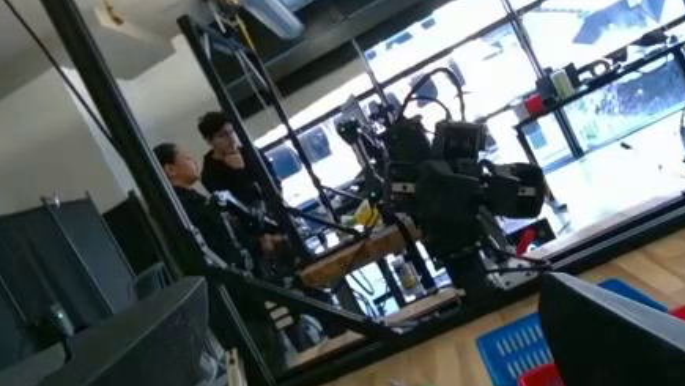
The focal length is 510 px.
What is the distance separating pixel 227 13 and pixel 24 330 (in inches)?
94.59

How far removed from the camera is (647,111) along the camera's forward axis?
3518 millimetres

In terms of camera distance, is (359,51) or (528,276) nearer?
(528,276)

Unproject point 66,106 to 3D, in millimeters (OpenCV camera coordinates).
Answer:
(-1899, -596, 3530)

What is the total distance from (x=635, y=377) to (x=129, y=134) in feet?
2.482

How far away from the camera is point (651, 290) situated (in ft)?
1.867

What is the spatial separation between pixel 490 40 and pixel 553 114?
69.5 cm

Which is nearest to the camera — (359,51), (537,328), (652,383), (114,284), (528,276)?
(652,383)

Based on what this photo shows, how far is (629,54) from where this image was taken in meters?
3.555

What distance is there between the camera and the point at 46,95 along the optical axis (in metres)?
3.542

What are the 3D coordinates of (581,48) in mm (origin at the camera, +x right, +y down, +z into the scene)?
(1670, -1008, 3625)

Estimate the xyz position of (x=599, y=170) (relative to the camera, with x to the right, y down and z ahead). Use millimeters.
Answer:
(1720, -146, 3449)

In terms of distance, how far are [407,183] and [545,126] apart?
11.078 ft

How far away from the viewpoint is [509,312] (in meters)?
0.689

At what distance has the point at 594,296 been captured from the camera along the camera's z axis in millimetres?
90

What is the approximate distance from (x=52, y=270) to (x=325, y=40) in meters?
2.399

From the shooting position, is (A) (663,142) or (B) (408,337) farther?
(A) (663,142)

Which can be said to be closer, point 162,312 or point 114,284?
point 162,312

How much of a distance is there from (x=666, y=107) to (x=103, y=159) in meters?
3.860

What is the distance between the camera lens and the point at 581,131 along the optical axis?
3.592 metres

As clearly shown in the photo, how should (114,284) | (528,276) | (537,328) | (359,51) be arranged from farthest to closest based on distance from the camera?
1. (359,51)
2. (114,284)
3. (528,276)
4. (537,328)

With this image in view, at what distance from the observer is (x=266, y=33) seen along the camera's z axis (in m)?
3.923

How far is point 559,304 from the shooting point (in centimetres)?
9.9
